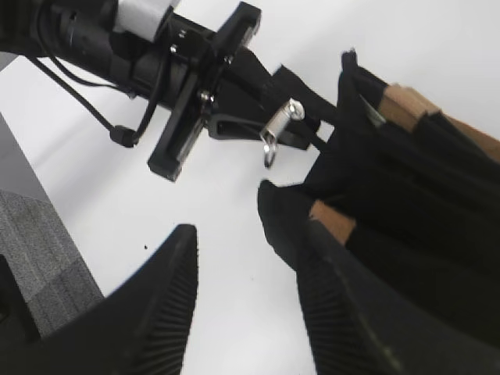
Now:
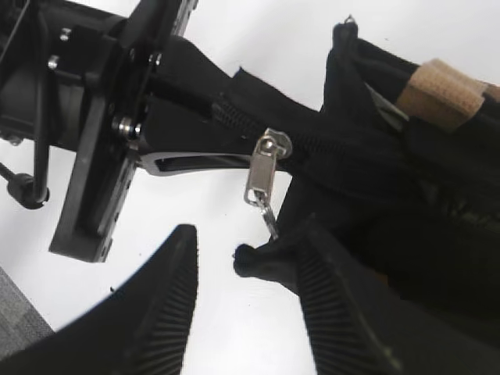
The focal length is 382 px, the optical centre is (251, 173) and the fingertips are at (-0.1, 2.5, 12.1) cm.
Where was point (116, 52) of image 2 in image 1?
[209, 49]
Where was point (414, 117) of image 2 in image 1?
[388, 120]
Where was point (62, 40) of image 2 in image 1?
[180, 37]
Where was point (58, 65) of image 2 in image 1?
[176, 50]
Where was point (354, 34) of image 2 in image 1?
[354, 60]
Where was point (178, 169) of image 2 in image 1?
[229, 135]
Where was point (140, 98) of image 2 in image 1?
[215, 81]
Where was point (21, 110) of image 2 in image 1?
[146, 75]
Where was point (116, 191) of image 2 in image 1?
[190, 138]
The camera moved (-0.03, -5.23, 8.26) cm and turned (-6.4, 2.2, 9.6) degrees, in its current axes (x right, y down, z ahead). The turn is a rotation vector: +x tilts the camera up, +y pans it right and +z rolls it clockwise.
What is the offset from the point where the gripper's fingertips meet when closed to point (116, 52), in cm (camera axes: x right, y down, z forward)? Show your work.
In image 1: (209, 49)
Lens distortion: small
Without the rotation = (209, 49) rotated by (6.4, -2.2, -9.6) degrees = (167, 10)
Disparity in x = 167 - 116 = 51 px
Pixels from centre = 167 - 251 = -84 px
Depth = (focal length × move right - pixels from centre × move ahead) / disparity = (382 × (-0.03) - (-84) × 8.26) / 51 = (-11.46 - (-693.84)) / 51 = 682.38 / 51 = 13.4 cm
Right of the camera = (x - centre x) × depth / focal length = (116 - 251) × 13.4 / 382 = -4.7 cm
Down from the camera = (y - centre y) × depth / focal length = (52 - 173) × 13.4 / 382 = -4.2 cm
Offset = (right, down, depth) - fingertips = (-4.7, -4.2, 13.4) - (-0.1, 2.5, 12.1) = (-4.6, -6.7, 1.3) cm
If I closed now, would that point be between the fingertips? no
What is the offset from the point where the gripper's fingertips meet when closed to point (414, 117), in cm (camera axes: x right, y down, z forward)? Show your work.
In image 1: (388, 120)
Lens distortion: small
Without the rotation = (388, 120) rotated by (6.4, -2.2, -9.6) degrees = (361, 55)
Disparity in y = 55 - 117 = -62 px
Pixels from centre = 55 - 173 = -118 px
Depth = (focal length × move down - pixels from centre × move ahead) / disparity = (382 × (-5.23) - (-118) × 8.26) / (-62) = (-1997.86 - (-974.68)) / (-62) = -1023.18 / (-62) = 16.5 cm
Right of the camera = (x - centre x) × depth / focal length = (414 - 251) × 16.5 / 382 = 7.0 cm
Down from the camera = (y - centre y) × depth / focal length = (117 - 173) × 16.5 / 382 = -2.4 cm
Offset = (right, down, depth) - fingertips = (7.0, -2.4, 16.5) - (-0.1, 2.5, 12.1) = (7.1, -4.9, 4.4) cm
If I closed now, would that point be between the fingertips? no
